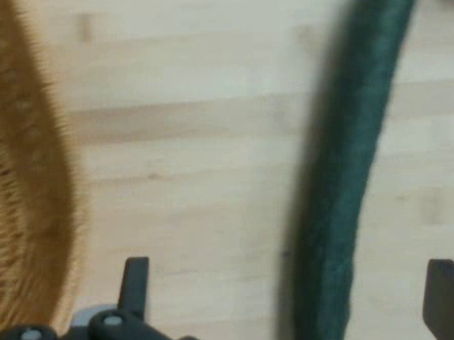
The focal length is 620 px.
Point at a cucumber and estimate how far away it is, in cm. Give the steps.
Pixel: (375, 31)
Endpoints: (318, 146), (373, 158)
Apparent size = √((373 − 318)² + (158 − 146)²) = 56 px
Actual size ≈ 3.5 cm
Depth = focal length × actual size / apparent size = 620 × 3.5 / 56 = 38.8 cm
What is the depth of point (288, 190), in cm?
40.5
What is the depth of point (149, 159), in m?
0.407
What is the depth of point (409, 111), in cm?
41.6
